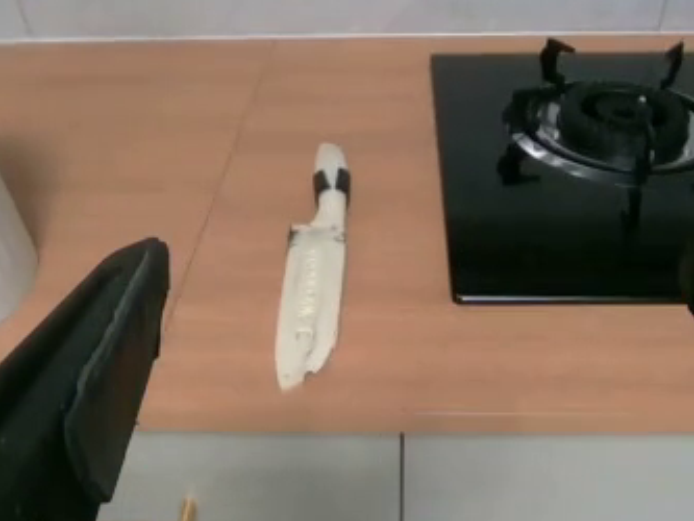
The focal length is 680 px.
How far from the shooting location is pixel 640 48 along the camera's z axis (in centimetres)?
77.7

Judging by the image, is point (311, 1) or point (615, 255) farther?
point (311, 1)

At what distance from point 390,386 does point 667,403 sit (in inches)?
6.32

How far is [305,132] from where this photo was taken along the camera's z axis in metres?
0.635

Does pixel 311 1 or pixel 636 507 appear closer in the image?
pixel 636 507

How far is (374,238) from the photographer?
20.00 inches

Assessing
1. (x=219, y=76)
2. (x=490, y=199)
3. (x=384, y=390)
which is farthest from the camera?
(x=219, y=76)

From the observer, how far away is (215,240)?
516mm

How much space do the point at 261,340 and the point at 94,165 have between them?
27.6 centimetres

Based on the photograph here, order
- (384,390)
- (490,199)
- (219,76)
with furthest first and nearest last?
1. (219,76)
2. (490,199)
3. (384,390)

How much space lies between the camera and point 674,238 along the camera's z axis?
49.0 cm

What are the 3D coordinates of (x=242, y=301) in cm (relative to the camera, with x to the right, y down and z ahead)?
(-7.0, 2.8, 46.2)

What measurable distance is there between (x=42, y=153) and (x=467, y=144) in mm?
385

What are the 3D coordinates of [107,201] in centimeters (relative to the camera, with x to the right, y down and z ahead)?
(-19.5, -4.8, 56.3)

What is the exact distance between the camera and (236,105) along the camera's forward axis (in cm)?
68.2

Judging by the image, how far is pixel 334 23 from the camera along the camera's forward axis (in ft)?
2.771

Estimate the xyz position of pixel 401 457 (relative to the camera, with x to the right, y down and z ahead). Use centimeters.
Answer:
(3.5, 12.8, 43.8)

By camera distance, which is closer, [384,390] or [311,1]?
[384,390]

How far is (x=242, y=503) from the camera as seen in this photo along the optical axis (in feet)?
1.584

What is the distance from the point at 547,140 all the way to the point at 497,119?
0.056 metres

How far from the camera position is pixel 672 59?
2.246 feet

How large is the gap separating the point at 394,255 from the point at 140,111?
0.337 metres

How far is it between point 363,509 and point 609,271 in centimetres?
24.5
